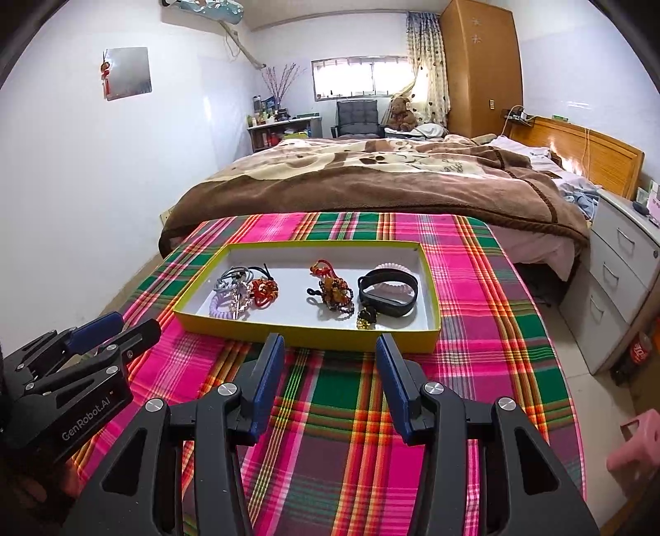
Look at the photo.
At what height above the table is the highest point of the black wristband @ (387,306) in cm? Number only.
2.6
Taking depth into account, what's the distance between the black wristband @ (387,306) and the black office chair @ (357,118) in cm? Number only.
279.7
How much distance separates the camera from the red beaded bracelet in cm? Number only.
30.0
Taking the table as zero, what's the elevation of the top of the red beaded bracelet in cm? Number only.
2.1
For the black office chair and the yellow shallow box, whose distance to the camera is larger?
black office chair
